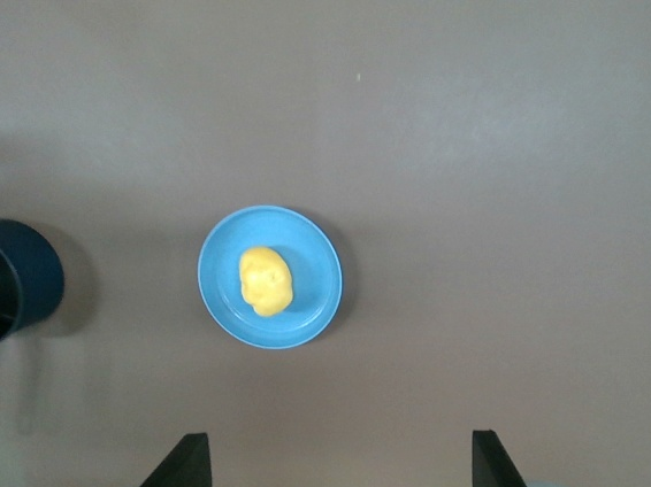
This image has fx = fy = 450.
1. Ignore everything else; how wide is the lumpy yellow potato, in centimeters?
6.3 cm
2. The lumpy yellow potato, length end to end, in centimeters?
9.0 cm
